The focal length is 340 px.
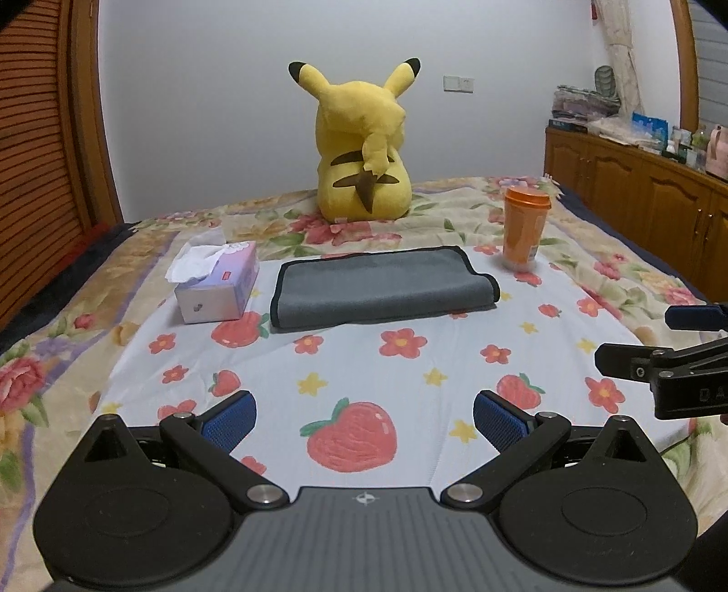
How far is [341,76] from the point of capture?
1399mm

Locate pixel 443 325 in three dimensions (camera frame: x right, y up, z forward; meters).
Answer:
(0.093, -0.012, 0.413)

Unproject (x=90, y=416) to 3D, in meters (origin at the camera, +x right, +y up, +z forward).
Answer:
(-0.339, -0.123, 0.294)

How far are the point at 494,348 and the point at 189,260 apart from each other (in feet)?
1.400

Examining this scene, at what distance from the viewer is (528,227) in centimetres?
48.5

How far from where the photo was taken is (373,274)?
0.507m

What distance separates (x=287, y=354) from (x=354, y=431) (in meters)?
0.135

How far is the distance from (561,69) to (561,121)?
1.272ft

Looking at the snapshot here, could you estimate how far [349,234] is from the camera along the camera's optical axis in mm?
721

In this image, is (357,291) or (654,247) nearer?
(357,291)

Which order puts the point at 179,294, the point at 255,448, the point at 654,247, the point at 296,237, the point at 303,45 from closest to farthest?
the point at 255,448 → the point at 179,294 → the point at 296,237 → the point at 654,247 → the point at 303,45

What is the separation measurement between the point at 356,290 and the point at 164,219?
0.804 m

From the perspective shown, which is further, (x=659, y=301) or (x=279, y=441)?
(x=659, y=301)

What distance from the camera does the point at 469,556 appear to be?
1.66 inches

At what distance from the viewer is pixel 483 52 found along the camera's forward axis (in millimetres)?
1360

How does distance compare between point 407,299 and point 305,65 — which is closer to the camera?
point 407,299

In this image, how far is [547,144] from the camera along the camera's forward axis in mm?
1676

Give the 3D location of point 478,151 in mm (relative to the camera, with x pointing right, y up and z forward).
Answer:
(626, 939, 1705)

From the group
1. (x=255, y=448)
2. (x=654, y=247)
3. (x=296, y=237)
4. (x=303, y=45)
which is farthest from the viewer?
(x=303, y=45)

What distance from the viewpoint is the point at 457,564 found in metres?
0.041

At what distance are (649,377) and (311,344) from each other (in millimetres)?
336

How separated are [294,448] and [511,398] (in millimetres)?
210

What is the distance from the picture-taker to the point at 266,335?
0.407m
